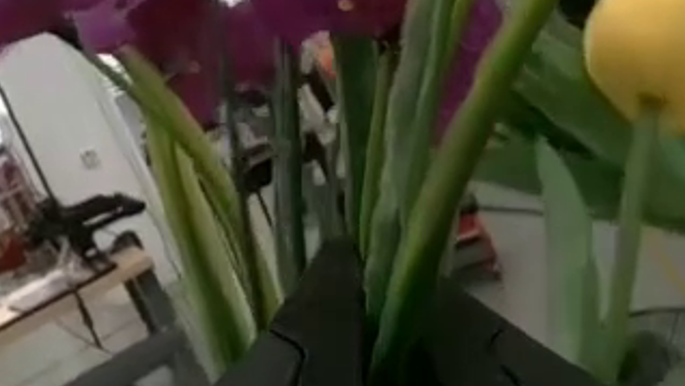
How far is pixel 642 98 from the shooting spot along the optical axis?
17.1 centimetres

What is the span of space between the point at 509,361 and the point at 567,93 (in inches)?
5.62

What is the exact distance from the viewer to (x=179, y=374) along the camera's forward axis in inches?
104.43

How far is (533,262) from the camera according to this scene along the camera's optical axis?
3.046 meters

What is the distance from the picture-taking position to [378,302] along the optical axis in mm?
87

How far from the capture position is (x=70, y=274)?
255.7cm

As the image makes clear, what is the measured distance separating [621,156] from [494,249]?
3.136 meters

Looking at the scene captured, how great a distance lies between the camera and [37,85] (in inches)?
121.13

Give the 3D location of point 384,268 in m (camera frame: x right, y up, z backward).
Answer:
(0.005, -0.010, -0.092)

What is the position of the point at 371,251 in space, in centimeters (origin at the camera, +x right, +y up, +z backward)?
(0.4, -0.8, -9.7)

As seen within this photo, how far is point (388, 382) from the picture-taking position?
8.5 cm

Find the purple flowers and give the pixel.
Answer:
(375, 309)

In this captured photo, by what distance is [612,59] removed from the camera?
0.168 metres
